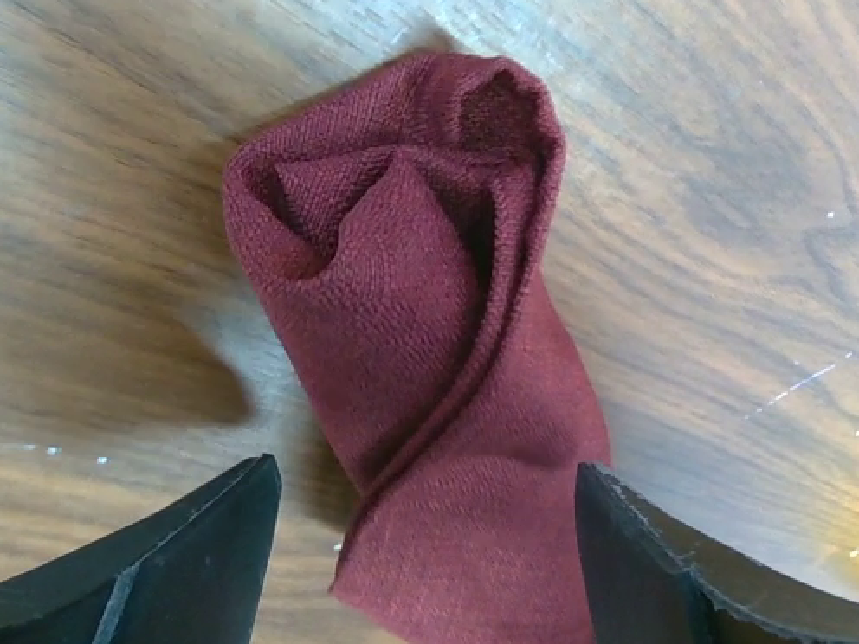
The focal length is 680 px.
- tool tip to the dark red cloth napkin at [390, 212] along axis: 2.4 centimetres
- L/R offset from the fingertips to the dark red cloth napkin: 0.5 centimetres to the left
